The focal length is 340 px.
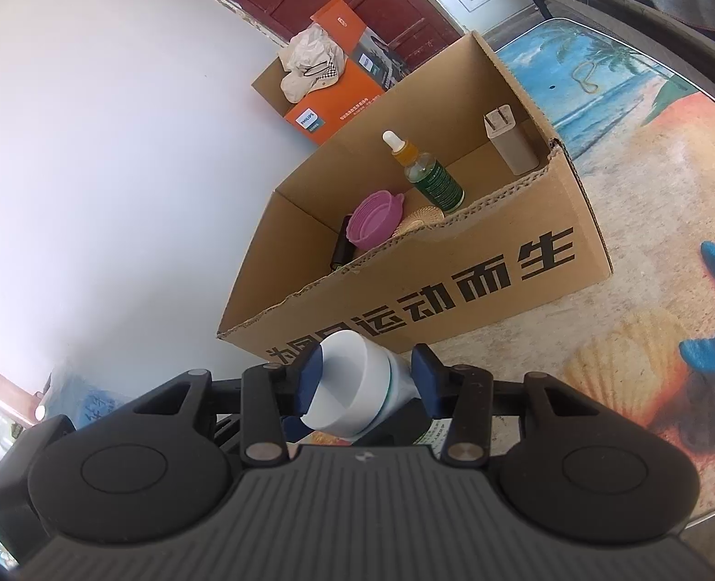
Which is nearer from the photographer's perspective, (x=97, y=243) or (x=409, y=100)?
(x=409, y=100)

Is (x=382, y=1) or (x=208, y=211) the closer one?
(x=208, y=211)

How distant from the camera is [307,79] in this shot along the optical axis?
113.7 cm

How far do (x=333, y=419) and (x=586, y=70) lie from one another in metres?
0.399

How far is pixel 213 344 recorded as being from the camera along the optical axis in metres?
0.918

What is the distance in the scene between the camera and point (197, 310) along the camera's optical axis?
0.916 m

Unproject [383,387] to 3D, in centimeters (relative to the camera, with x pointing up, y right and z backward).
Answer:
(-3.9, 1.0, -13.4)

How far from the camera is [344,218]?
440 millimetres

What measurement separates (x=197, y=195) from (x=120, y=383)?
0.642m

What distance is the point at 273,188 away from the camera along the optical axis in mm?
1257

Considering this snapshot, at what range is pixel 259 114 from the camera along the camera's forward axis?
1.315m

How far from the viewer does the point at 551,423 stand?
0.062 metres

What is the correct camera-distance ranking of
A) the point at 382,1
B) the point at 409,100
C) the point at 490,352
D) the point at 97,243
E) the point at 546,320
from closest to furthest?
the point at 546,320
the point at 490,352
the point at 409,100
the point at 97,243
the point at 382,1

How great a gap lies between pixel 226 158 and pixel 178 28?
847 mm

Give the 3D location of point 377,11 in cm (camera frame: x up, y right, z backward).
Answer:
(150.7, 10.1, -139.7)

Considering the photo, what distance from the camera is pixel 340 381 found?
0.455 feet

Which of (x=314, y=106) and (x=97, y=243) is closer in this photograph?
(x=97, y=243)

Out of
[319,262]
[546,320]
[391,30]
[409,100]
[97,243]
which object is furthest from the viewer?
[391,30]

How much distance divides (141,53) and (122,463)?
5.208 ft

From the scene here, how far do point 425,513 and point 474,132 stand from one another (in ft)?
1.157

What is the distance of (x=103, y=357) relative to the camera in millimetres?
679

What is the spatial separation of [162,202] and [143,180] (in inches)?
3.98

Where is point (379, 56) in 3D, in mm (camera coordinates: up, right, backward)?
(964, 87, -1175)
